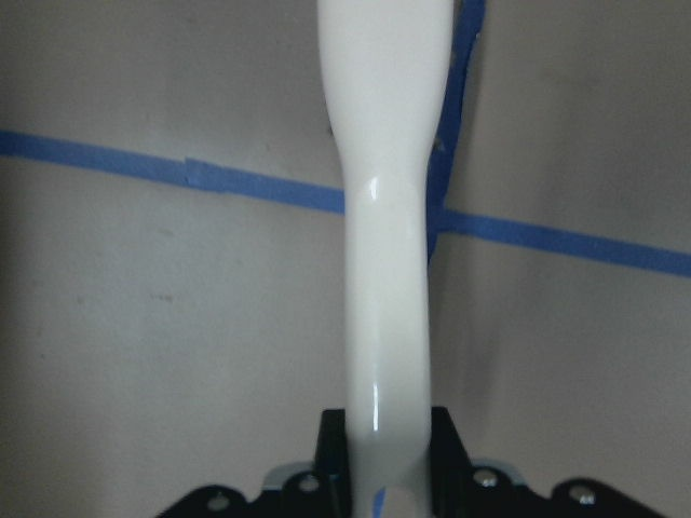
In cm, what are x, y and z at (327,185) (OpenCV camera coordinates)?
(-0.8, -3.1, 20.5)

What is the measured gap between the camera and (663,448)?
227 mm

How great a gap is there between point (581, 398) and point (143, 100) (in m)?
0.224

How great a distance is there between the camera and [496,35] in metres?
0.197

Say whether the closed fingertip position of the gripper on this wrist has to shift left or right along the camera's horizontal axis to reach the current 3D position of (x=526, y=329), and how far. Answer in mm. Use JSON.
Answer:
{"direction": "right", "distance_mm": 65}

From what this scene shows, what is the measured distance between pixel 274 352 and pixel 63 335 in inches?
3.56

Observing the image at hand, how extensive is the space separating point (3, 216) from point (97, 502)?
0.434ft

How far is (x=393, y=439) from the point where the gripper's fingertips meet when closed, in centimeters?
3.1

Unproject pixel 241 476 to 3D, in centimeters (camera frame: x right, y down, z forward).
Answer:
(-4.7, 9.7, 22.5)

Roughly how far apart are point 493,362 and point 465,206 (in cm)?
6.9

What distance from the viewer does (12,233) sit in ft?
0.677

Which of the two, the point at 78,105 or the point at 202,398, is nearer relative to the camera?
the point at 78,105

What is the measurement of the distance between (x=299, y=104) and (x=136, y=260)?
9.3cm

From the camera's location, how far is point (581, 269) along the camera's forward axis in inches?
8.38

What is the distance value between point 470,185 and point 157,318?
14.3cm

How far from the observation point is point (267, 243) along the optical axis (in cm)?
20.9

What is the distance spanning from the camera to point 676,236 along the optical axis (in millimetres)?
212

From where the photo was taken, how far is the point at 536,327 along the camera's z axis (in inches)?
8.52

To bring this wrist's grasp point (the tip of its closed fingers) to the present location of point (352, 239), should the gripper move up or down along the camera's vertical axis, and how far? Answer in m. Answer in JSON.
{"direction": "up", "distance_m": 0.064}

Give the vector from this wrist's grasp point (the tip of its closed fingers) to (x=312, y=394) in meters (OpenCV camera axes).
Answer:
(-0.027, 0.001, 0.059)

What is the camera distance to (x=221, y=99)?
0.199 m

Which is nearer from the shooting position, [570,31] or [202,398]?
[570,31]

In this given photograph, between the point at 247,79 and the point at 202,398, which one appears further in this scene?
the point at 202,398

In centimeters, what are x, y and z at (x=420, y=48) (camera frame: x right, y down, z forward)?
(2.0, -5.8, 13.6)

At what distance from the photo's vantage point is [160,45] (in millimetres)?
196
